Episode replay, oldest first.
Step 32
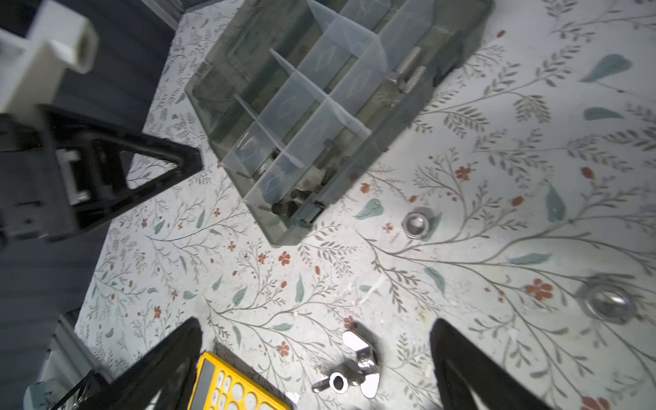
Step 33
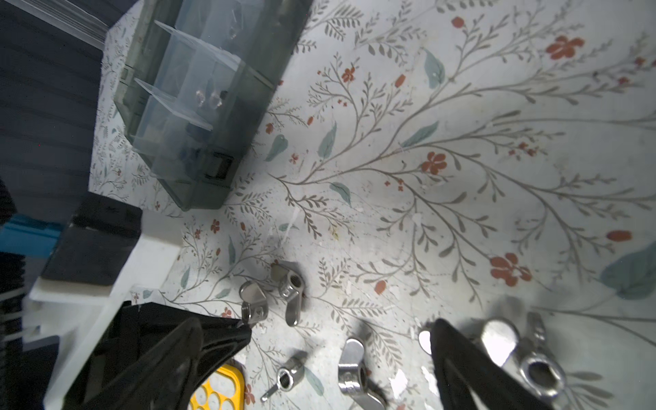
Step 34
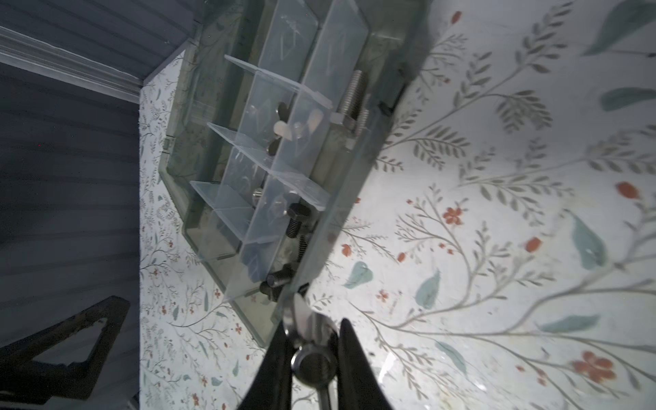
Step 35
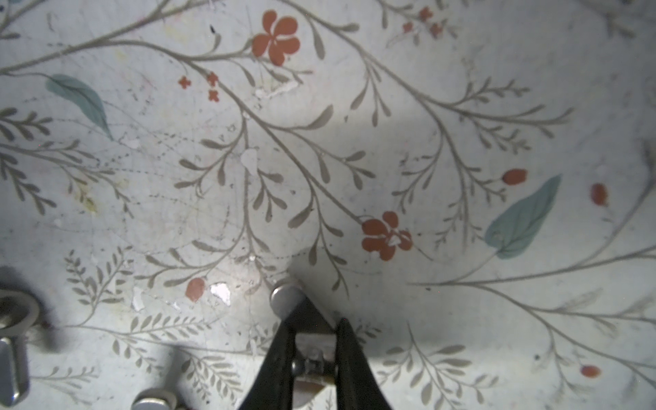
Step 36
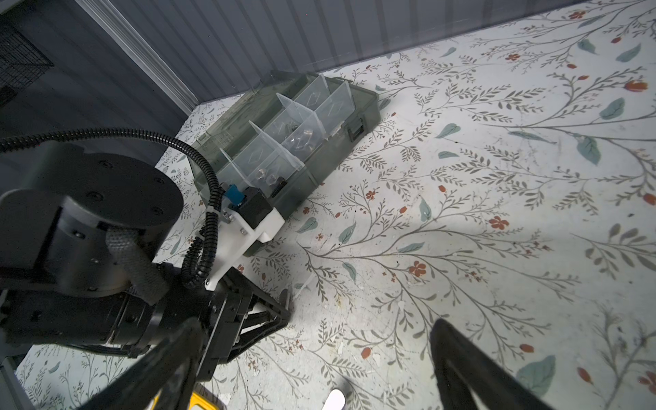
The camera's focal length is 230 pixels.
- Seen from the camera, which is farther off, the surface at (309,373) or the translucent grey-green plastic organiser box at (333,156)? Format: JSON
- {"answer": "translucent grey-green plastic organiser box at (333,156)"}
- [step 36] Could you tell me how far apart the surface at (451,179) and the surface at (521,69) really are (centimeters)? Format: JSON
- {"answer_cm": 18.5}
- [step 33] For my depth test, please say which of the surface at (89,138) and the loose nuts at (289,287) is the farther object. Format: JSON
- {"answer": "surface at (89,138)"}
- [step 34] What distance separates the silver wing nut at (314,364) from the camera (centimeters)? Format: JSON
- {"answer_cm": 7.0}
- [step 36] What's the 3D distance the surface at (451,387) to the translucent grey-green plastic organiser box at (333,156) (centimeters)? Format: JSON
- {"answer_cm": 28.7}
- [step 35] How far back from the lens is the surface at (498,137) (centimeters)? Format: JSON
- {"answer_cm": 8.0}
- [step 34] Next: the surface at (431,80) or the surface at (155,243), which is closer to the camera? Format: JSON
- {"answer": "surface at (431,80)"}
